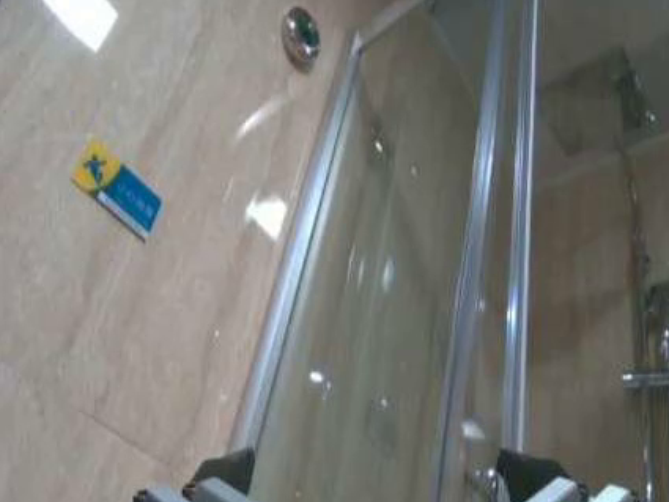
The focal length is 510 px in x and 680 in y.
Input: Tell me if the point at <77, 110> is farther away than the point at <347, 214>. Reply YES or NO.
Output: NO
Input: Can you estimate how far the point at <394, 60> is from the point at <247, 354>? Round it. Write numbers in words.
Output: Sixty-one centimetres
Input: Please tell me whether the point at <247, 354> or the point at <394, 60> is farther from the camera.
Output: The point at <394, 60>
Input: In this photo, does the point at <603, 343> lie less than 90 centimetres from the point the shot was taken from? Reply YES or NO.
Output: NO
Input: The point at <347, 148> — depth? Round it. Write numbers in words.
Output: One hundred ten centimetres
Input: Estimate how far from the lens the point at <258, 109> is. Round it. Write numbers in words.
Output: One hundred centimetres
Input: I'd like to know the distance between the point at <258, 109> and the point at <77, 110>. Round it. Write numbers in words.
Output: Thirty-four centimetres
